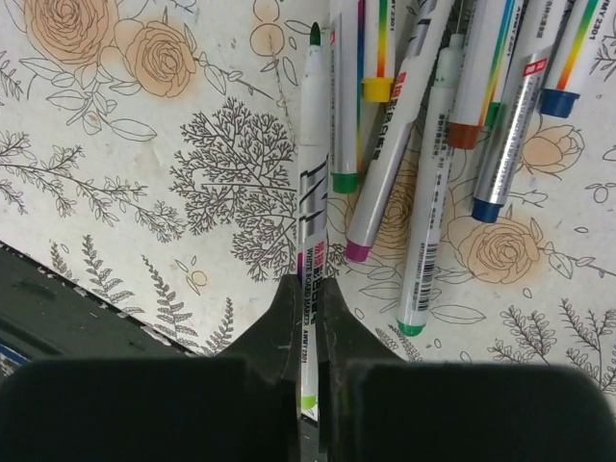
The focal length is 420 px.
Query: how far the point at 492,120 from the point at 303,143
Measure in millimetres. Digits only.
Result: 64
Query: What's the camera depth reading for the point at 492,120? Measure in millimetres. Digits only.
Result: 136
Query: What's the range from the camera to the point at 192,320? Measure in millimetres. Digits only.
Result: 193
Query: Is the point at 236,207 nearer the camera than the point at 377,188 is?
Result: No.
